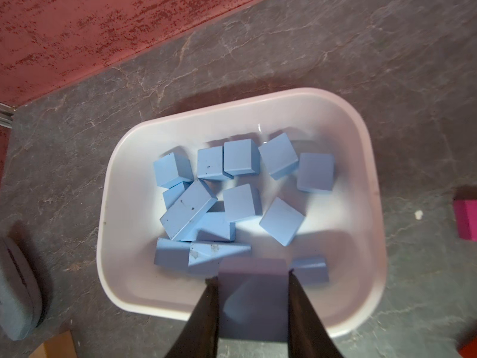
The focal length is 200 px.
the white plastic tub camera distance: 7 inches.
